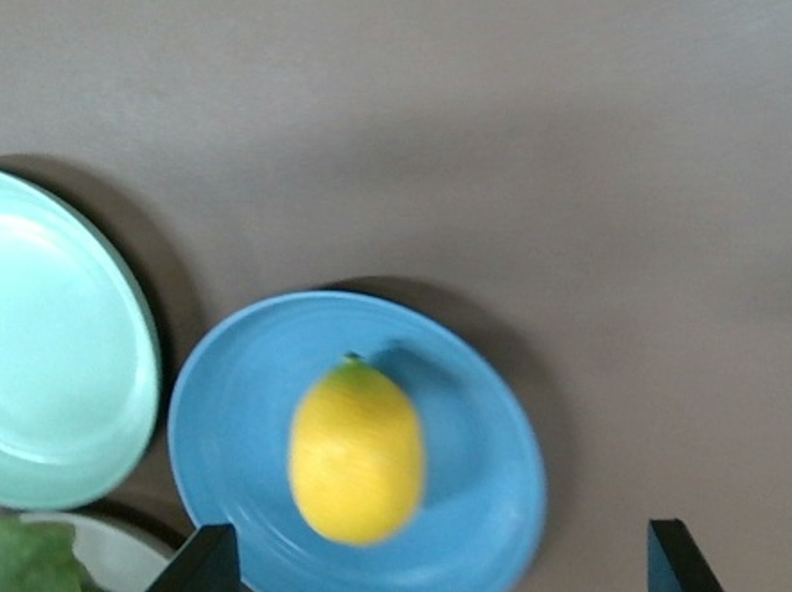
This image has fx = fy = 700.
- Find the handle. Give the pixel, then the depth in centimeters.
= Not visible.
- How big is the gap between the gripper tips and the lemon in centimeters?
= 15.2
